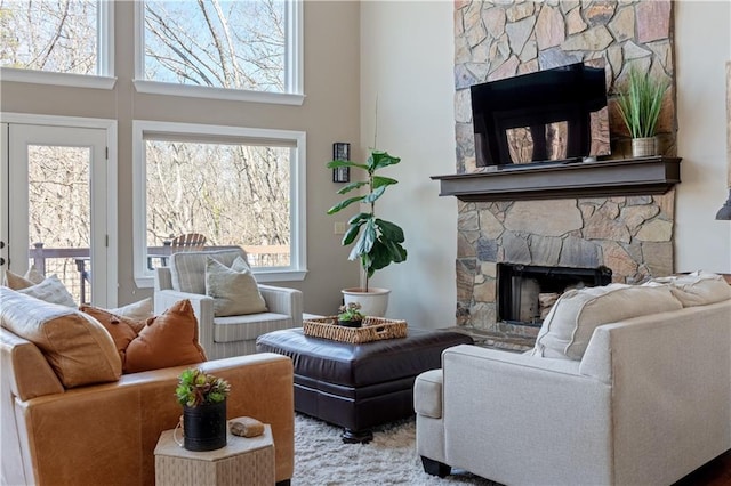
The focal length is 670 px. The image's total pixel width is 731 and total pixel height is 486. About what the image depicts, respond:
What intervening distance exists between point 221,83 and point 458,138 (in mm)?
2244

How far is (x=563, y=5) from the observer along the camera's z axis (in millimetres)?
4809

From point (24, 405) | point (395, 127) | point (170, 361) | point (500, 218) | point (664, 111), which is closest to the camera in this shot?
point (24, 405)

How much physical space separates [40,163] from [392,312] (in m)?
3.29

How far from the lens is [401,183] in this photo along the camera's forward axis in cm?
621

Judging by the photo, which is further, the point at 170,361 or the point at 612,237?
the point at 612,237

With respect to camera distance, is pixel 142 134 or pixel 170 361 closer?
pixel 170 361

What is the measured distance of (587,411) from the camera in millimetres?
2191

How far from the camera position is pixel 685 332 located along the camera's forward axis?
2.50m

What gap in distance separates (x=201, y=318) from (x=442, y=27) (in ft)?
10.7

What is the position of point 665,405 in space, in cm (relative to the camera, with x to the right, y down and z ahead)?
(108, 58, 239)

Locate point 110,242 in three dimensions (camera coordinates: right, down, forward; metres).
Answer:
(-2.12, 0.00, 5.54)

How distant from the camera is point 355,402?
3186 mm

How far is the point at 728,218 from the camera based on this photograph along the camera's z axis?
10.9 feet

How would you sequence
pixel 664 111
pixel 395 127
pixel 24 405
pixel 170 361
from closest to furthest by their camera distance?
1. pixel 24 405
2. pixel 170 361
3. pixel 664 111
4. pixel 395 127

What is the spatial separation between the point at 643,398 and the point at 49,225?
15.4ft

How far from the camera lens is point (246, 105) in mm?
6145

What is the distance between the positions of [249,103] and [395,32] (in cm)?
153

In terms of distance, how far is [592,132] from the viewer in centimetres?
445

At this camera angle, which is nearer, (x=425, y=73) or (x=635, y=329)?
(x=635, y=329)

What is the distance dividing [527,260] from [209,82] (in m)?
3.24

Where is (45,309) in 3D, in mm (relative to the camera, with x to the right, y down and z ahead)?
(-1038, 217, 2158)

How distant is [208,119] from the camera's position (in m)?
5.96
